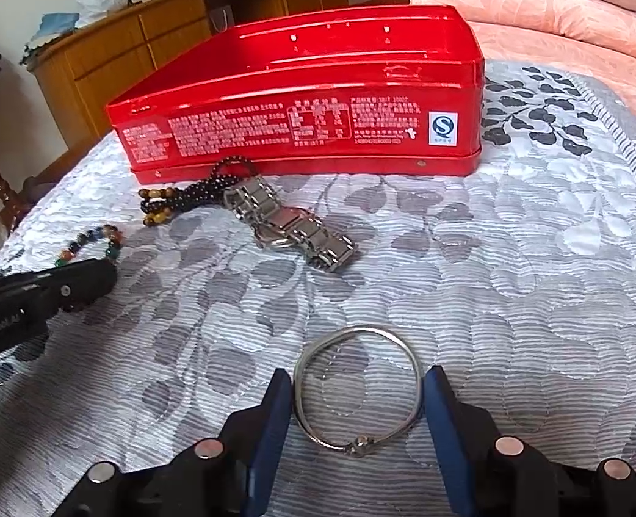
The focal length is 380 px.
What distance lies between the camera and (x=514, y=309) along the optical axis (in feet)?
0.435

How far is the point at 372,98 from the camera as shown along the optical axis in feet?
0.591

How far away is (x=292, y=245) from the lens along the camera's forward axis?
0.178m

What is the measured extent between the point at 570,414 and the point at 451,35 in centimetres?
35.0

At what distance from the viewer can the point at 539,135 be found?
0.730 feet

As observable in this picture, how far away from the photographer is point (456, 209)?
0.590 feet

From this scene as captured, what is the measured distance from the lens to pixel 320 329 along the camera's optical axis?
145mm

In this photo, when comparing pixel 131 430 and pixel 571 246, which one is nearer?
pixel 131 430

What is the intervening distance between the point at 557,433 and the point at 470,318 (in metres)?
0.056

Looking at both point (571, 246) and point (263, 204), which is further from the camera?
point (263, 204)

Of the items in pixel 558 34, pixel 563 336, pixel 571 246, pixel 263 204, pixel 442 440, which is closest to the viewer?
pixel 442 440

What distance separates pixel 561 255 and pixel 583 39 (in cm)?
84.9

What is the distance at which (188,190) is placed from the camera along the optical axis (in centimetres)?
21.5

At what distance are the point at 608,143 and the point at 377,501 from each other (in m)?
0.276

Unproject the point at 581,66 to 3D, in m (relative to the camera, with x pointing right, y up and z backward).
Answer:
(0.492, 0.386, -0.522)

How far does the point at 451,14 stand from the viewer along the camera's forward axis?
0.980 ft

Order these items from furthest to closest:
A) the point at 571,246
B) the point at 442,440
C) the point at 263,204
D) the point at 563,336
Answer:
the point at 263,204 → the point at 571,246 → the point at 563,336 → the point at 442,440

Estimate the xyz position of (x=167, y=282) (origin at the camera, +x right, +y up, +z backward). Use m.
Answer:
(-0.077, -0.012, -0.181)

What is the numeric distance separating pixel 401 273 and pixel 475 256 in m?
0.035

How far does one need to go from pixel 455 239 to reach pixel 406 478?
108mm

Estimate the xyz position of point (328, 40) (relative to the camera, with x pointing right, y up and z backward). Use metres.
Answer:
(0.005, 0.238, -0.360)

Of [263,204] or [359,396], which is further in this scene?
[263,204]

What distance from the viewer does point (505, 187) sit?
0.608 ft
